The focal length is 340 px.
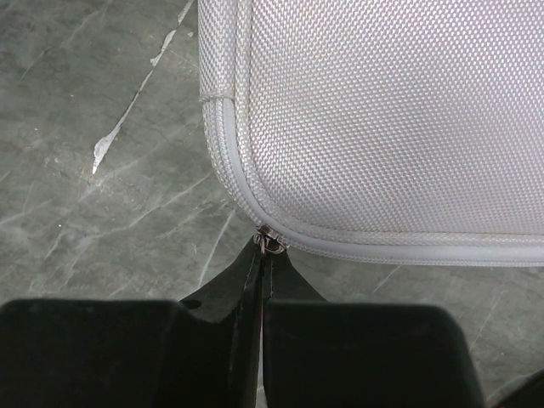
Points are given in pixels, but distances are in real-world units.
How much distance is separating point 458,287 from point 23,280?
11.03 inches

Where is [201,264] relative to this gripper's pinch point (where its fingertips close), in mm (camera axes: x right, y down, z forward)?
(-42, 20, 55)

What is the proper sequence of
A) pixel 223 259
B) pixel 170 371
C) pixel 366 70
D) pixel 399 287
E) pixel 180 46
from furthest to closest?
pixel 399 287, pixel 223 259, pixel 180 46, pixel 366 70, pixel 170 371

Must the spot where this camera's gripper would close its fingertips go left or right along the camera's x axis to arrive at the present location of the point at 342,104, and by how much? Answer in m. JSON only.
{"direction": "right", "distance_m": 0.025}

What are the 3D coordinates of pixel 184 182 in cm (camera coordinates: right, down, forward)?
(-5.5, -1.2, 19.5)

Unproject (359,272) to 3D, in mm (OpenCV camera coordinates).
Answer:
(54, 47, 223)

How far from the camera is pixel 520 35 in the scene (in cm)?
10.5

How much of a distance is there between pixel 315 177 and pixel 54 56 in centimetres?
16.1

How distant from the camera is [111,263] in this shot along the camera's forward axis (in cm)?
19.5

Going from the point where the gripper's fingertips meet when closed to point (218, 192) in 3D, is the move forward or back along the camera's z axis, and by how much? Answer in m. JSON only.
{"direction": "forward", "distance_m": 0.050}

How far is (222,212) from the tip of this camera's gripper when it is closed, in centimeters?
6.1

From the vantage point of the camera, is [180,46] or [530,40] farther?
[180,46]

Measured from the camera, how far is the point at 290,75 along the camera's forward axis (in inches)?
4.08

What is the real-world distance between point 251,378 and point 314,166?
6.4cm

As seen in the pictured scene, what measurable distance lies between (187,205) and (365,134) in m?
0.12

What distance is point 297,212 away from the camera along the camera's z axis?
110 mm

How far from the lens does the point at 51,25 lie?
0.17m

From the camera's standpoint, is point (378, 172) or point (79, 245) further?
point (79, 245)

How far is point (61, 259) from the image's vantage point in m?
0.19

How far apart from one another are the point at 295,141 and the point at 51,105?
0.489 ft

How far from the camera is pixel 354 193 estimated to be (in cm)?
10.8

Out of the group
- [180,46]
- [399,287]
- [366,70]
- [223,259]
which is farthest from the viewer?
[399,287]

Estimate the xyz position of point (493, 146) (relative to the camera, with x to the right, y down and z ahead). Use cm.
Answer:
(7.1, -1.8, 11.0)

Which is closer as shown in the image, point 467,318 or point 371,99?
point 371,99

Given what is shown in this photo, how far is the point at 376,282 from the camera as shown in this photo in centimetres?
22.7

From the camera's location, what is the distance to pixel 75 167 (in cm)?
18.4

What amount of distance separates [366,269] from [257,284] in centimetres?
14.8
